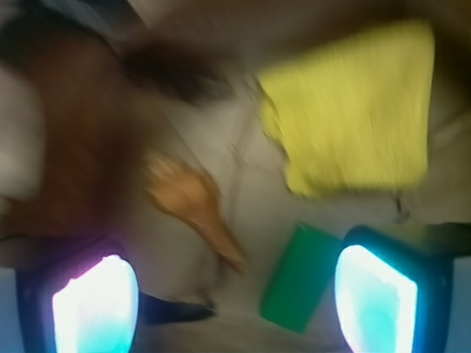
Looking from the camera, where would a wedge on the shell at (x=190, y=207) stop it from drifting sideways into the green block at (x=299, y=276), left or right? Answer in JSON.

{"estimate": "right"}

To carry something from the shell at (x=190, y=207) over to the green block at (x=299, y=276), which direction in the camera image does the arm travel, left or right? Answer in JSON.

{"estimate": "right"}

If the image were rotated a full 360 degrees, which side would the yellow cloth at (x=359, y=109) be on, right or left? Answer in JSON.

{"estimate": "right"}

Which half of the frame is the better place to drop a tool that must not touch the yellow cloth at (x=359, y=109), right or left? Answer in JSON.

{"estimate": "left"}

